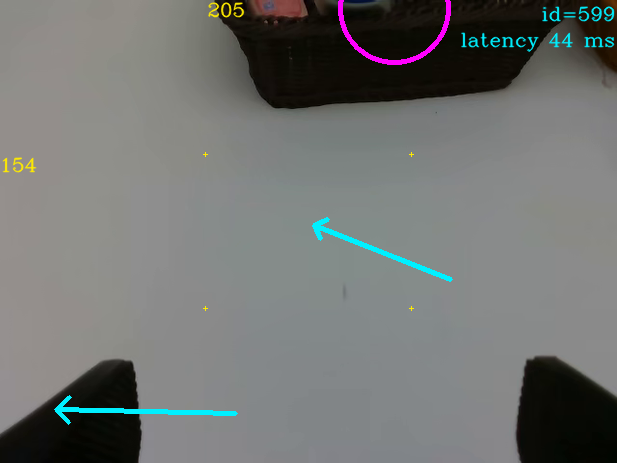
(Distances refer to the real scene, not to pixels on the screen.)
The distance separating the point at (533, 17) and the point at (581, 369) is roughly 260 mm.
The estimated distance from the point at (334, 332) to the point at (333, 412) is 54 mm.
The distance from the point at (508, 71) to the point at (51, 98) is 399 mm.
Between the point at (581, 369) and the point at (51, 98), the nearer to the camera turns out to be the point at (581, 369).
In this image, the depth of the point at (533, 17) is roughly 447 mm.
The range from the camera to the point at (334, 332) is 395 mm.
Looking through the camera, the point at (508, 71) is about 516 mm away.
